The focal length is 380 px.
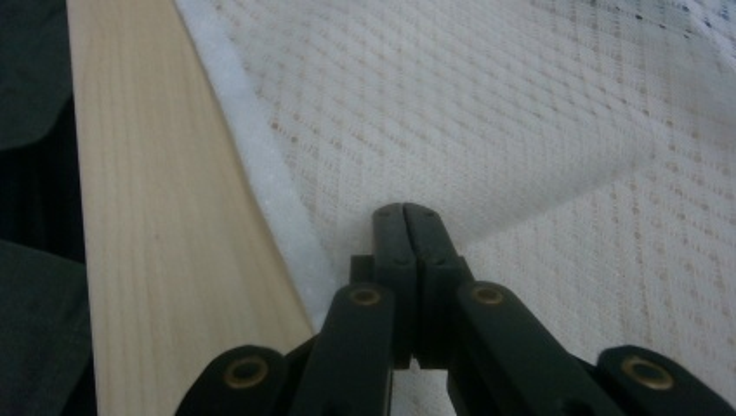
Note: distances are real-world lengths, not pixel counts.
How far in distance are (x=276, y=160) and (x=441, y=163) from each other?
1.91 inches

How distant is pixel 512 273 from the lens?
10.2cm

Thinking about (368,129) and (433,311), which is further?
(368,129)

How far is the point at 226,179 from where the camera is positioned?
118mm

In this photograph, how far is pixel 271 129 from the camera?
0.378 ft

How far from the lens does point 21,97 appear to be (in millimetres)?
172

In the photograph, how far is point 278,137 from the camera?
114mm

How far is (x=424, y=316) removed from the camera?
7.6cm

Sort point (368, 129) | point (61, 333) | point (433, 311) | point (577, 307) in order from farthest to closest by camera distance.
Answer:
point (61, 333)
point (368, 129)
point (577, 307)
point (433, 311)

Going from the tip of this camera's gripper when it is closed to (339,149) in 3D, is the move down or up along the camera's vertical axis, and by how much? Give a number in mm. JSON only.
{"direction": "up", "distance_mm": 24}

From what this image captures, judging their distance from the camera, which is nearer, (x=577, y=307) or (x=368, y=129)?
(x=577, y=307)

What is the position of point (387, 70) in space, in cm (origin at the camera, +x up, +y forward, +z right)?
(4.7, 12.9, 0.7)

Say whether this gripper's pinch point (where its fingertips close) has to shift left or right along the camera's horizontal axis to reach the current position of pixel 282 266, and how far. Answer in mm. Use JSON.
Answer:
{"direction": "left", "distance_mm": 30}

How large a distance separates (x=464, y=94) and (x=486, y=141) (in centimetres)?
2.0

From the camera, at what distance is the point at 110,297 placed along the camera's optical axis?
11.2cm

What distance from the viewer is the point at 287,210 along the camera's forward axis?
10.1cm

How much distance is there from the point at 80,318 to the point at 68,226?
4.4cm

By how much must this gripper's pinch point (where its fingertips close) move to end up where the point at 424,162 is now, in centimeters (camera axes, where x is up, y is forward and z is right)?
(2.0, 0.1, 0.8)

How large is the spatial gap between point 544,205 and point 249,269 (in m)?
0.089

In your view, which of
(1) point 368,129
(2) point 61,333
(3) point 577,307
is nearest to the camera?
(3) point 577,307

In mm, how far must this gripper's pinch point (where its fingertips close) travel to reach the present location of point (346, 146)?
30

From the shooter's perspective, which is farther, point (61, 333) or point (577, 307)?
point (61, 333)

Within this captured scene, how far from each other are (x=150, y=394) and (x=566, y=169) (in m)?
0.136

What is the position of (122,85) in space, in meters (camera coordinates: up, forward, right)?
(0.042, 0.129, -0.084)

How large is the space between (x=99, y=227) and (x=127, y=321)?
31 mm

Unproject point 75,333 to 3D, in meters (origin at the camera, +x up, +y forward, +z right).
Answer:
(-0.049, 0.144, -0.112)

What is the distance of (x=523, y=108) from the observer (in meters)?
0.124
